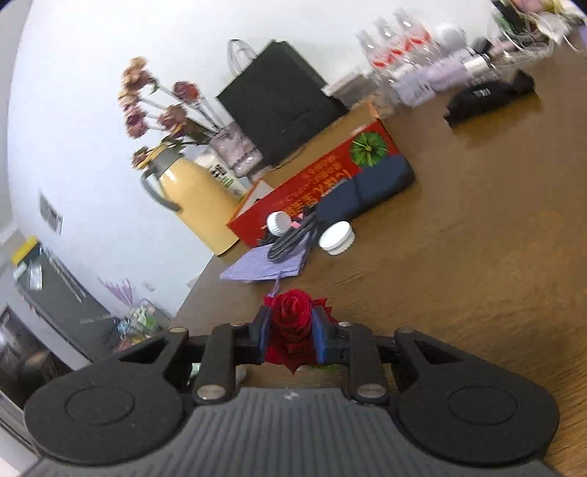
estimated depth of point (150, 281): 157.9 centimeters.
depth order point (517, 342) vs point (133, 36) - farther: Point (133, 36).
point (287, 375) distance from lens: 21.4 centimeters.
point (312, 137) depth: 65.4 centimeters.
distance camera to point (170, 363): 6.4 centimeters.
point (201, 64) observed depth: 66.7 centimeters.
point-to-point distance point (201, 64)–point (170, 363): 87.8 centimeters.
